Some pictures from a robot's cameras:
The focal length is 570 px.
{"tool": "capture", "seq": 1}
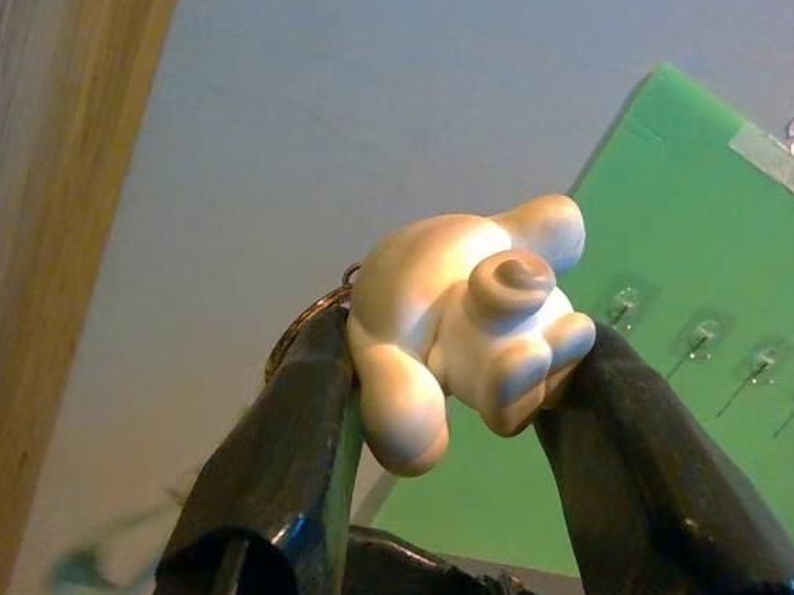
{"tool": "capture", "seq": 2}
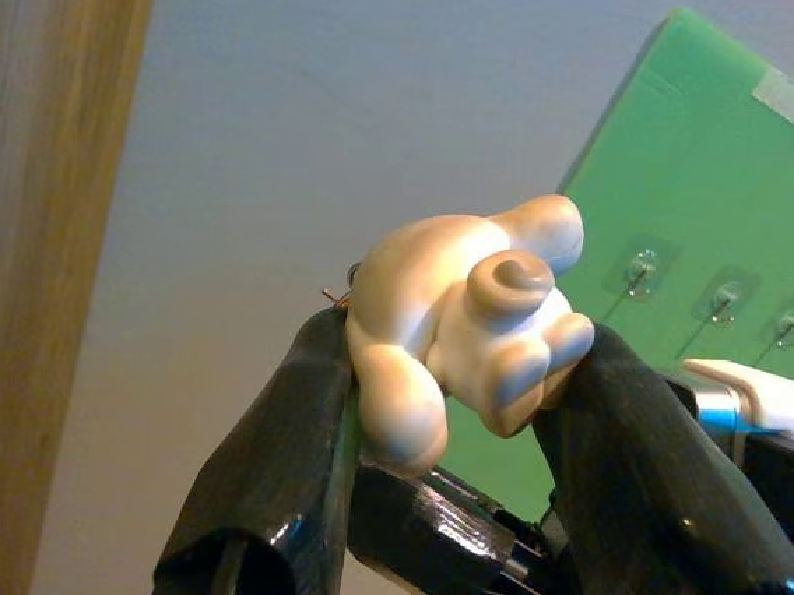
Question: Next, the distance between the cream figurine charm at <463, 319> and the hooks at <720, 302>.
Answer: 46.3 cm

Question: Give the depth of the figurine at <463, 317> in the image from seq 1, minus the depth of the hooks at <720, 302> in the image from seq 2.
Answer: -38.5 cm

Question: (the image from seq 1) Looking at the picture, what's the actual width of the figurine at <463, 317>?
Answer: 3.4 cm

